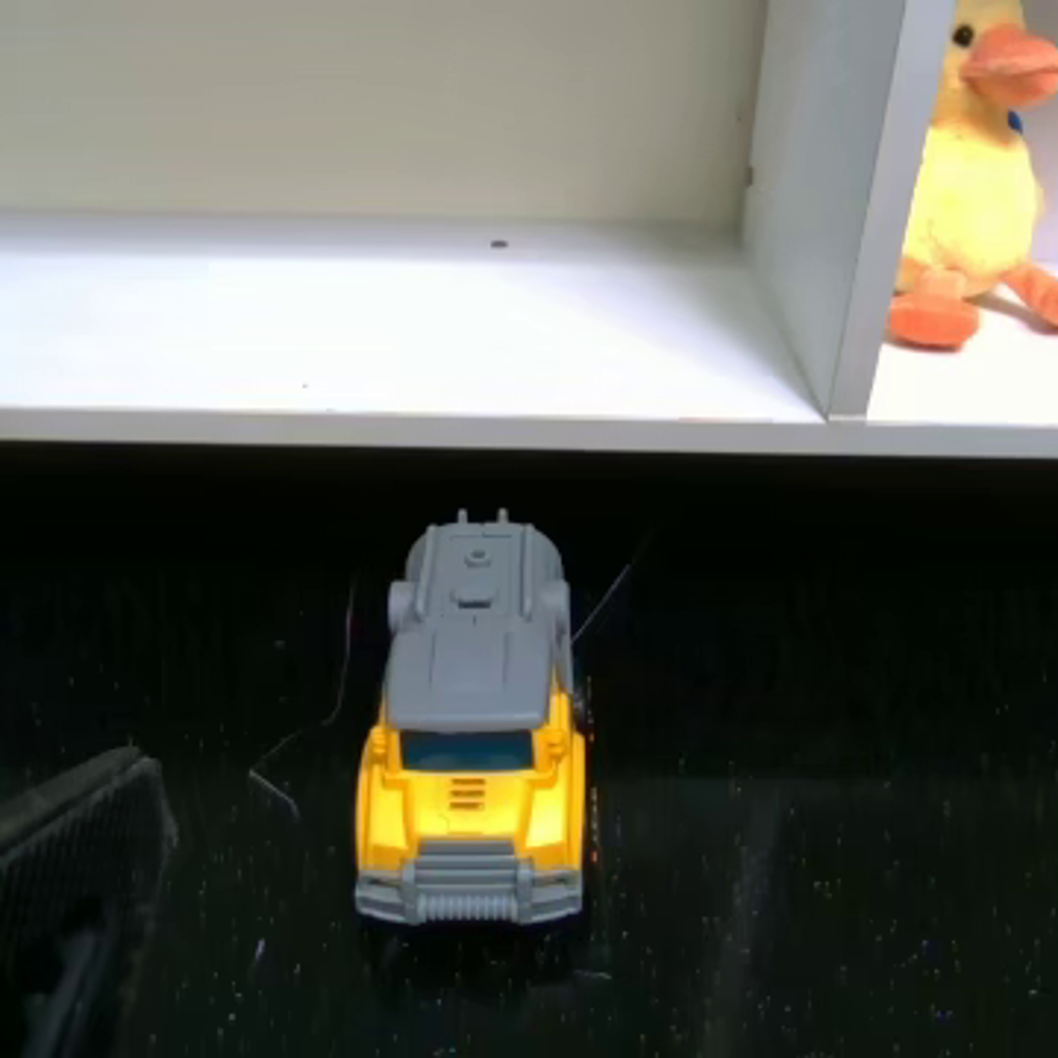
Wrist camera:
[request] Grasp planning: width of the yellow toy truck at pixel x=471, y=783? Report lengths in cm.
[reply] 5.2 cm.
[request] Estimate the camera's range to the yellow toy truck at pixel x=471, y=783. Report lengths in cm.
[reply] 23.2 cm.
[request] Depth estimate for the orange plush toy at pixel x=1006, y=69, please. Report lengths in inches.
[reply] 13.1 in.
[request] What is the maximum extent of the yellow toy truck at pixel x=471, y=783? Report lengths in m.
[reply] 0.108 m.
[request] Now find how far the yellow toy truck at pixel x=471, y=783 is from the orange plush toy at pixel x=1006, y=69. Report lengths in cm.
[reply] 30.3 cm.
